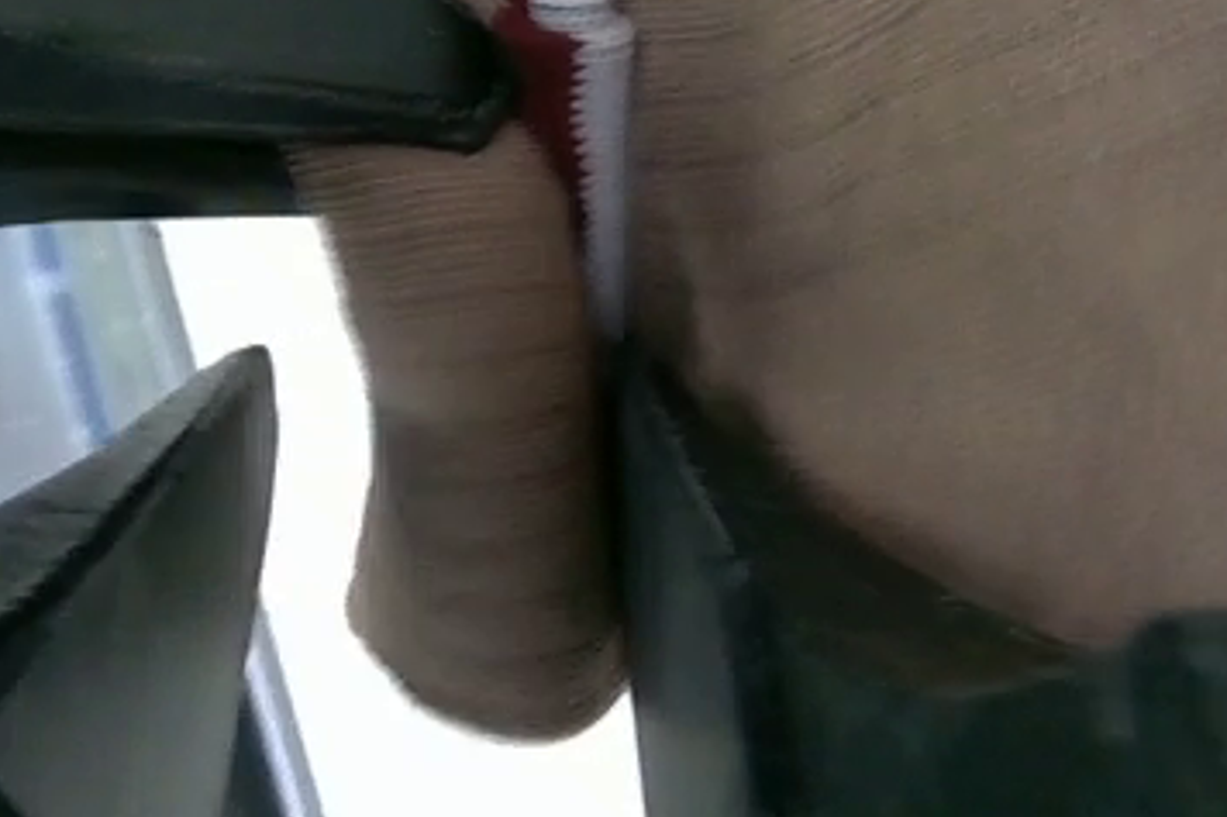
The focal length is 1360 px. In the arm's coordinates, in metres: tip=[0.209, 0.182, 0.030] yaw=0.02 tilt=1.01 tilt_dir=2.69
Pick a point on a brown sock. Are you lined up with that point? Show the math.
Brown sock: at (1097, 122)
Spot straight below the gripper: (600, 322)
Gap right in the image: about 0.056 m
Gap up in the image: about 0.046 m
Image right, in the arm's axes = (cos(yaw), sin(yaw)) = (cos(0.02), sin(0.02)) = (1.000, 0.020)
Image up, in the arm's axes = (-sin(yaw), cos(yaw)) = (-0.020, 1.000)
Move = gap right * image right + gap up * image up = 0.056 * (1.000, 0.020) + 0.046 * (-0.020, 1.000) = (0.055, 0.047) m
New position = tip + move = (0.209, 0.182) + (0.055, 0.047) = (0.264, 0.229) m
Distance to move = sqrt(0.055^2 + 0.047^2) = 0.072 m
Lined up (within 0.02 m)? 0.072 >= 0.02, so no
